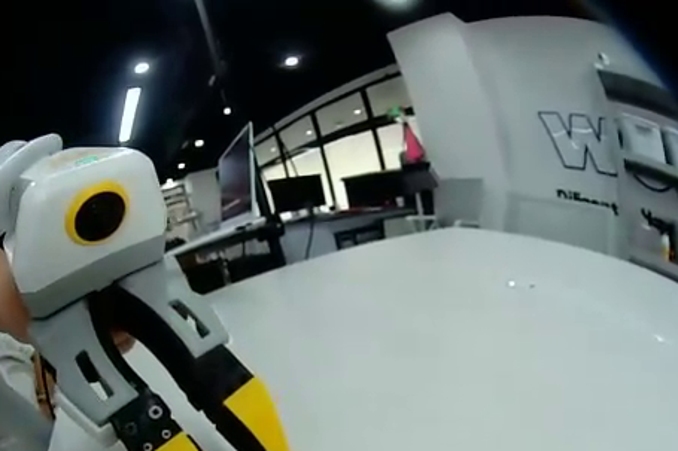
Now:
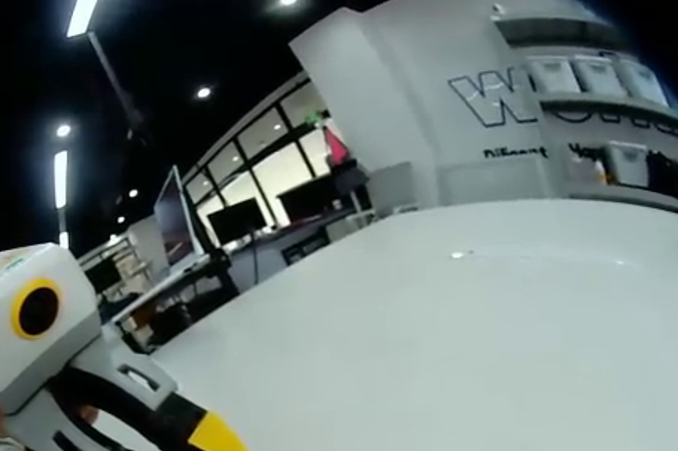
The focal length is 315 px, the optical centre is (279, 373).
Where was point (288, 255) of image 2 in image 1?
[340, 239]
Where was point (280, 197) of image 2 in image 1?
[345, 180]
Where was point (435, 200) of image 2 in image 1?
[500, 224]
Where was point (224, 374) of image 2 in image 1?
[258, 339]
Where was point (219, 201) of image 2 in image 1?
[283, 170]
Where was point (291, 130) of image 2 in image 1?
[370, 118]
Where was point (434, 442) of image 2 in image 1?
out of view
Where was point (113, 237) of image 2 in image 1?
[170, 181]
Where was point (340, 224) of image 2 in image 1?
[398, 221]
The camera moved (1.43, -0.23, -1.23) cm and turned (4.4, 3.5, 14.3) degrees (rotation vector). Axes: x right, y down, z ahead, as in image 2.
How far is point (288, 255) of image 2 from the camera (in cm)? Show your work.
Match in image 1: (340, 239)
Lens distortion: too large to triangulate
Estimated depth ≈ 207.6 cm
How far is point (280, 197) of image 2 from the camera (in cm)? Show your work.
Match in image 1: (345, 180)
Lens distortion: too large to triangulate
Estimated depth ≈ 318.3 cm
